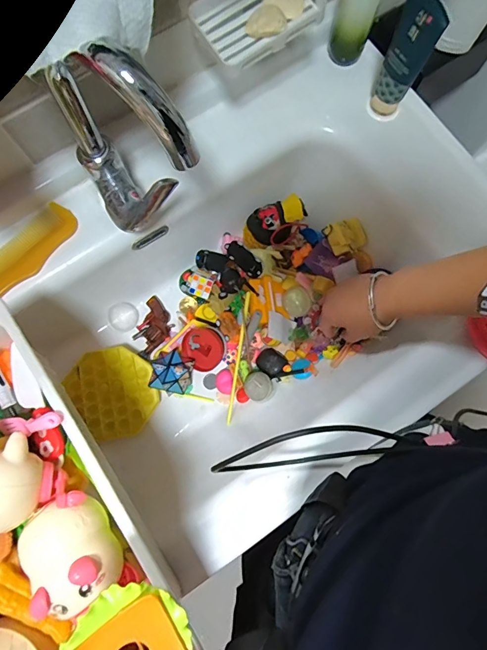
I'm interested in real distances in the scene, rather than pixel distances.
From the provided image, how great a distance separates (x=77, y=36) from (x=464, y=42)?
586mm

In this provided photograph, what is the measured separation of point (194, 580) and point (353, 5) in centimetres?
66.2

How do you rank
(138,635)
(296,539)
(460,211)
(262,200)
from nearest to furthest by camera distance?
(138,635)
(296,539)
(460,211)
(262,200)

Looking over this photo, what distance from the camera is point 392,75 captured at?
1.526ft

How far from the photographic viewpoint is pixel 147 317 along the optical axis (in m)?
0.59

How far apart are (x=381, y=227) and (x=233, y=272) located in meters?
0.22

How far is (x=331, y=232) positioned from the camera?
54.9cm

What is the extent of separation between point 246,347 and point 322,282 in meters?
0.14

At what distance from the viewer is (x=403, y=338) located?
0.53 meters

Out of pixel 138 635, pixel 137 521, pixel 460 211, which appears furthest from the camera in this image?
pixel 460 211

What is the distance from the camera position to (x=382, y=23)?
0.62 metres

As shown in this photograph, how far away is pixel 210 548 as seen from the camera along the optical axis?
425 millimetres

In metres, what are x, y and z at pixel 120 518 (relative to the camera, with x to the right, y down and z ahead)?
(-0.102, 0.159, 0.325)

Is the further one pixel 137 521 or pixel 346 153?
pixel 346 153

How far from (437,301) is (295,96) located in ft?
1.09

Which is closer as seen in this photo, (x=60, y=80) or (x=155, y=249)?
(x=60, y=80)

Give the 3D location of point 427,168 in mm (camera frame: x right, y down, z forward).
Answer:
(240, -204, 516)

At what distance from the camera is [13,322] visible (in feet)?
1.20

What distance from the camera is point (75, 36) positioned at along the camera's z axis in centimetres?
23.9

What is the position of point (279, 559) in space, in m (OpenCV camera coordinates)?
(0.035, 0.226, 0.382)

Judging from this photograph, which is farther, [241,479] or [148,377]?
[148,377]

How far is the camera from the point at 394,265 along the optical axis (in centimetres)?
55.3

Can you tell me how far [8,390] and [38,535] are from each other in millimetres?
143
